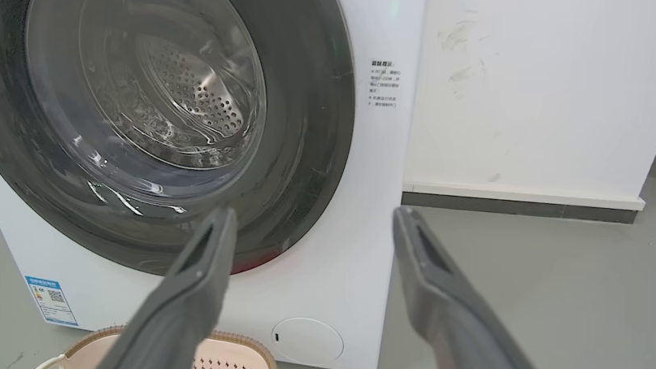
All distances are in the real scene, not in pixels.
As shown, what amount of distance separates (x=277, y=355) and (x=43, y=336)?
1.494ft

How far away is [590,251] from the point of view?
0.977 m

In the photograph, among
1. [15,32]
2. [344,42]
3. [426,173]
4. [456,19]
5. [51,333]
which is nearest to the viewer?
[344,42]

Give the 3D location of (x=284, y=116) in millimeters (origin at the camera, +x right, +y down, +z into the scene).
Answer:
(-47, -71, 420)

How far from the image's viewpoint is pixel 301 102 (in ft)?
1.320

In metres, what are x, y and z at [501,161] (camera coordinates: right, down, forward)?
(0.441, -0.059, 1.051)

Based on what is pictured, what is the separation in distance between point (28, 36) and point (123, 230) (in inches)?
10.22

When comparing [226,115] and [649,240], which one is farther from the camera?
[649,240]

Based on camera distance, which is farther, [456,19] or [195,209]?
[456,19]

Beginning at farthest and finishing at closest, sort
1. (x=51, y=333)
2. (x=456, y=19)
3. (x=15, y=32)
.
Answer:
(x=456, y=19)
(x=51, y=333)
(x=15, y=32)

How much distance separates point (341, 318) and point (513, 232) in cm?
64.4

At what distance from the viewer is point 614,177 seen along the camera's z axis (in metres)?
1.040

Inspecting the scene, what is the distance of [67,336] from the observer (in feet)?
2.310

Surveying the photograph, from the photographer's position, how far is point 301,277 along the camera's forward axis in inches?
21.86

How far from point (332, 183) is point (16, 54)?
40.4 centimetres

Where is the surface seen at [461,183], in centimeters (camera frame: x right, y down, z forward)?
(35.3, -0.2, 109.5)

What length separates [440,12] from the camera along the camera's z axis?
0.911 metres

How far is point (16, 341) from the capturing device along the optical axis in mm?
690

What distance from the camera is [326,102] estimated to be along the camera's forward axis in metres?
0.388

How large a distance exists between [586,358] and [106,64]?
2.939 feet

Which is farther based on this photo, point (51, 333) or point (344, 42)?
point (51, 333)

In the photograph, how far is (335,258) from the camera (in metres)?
0.530

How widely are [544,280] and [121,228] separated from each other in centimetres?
84.5
